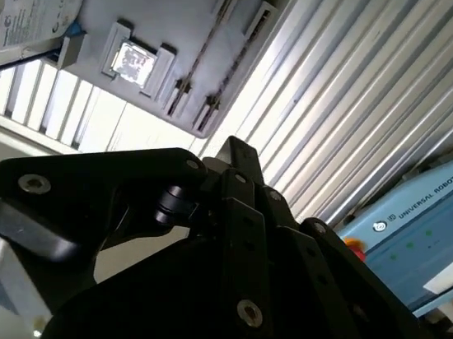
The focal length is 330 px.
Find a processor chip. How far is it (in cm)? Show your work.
Location: (134, 62)
Opposite edges: (116, 54), (151, 72)
Size in the image = √((151 - 116)² + (72 - 54)²) = 39 px
True size ≈ 3.7 cm
Distance from the camera = focal length · true size / size in the image = 330 · 3.7 / 39 = 31.3 cm
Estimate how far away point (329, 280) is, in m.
0.082
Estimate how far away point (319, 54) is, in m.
0.335
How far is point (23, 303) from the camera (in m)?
0.068
